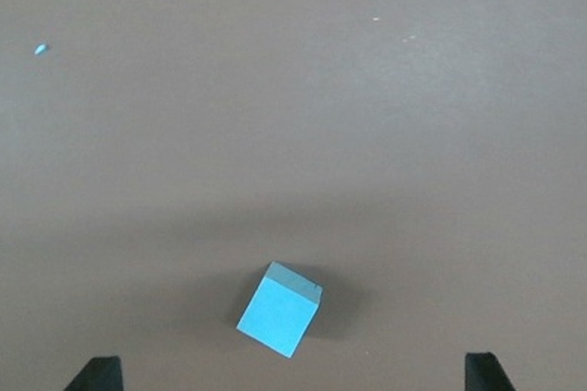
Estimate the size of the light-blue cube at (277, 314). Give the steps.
Actual size ≈ 7.3 cm
Edges: (263, 343), (299, 275)
Size in pixels = √((299 - 263)² + (343 - 275)²) = 77 px
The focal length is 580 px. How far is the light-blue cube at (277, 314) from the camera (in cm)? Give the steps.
Distance = focal length × actual size / size in pixels = 580 × 7.3 / 77 = 55.0 cm
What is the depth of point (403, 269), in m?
0.60
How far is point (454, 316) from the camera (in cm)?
59.8
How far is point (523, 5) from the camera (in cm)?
57.8
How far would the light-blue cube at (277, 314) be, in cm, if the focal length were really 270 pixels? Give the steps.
Distance = focal length × actual size / size in pixels = 270 × 7.3 / 77 = 25.6 cm
